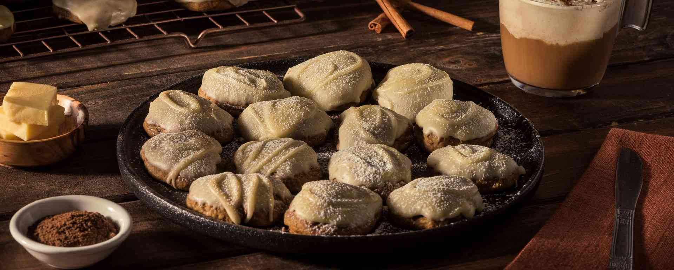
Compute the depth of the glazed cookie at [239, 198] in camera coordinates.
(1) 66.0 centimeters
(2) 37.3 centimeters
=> (1)
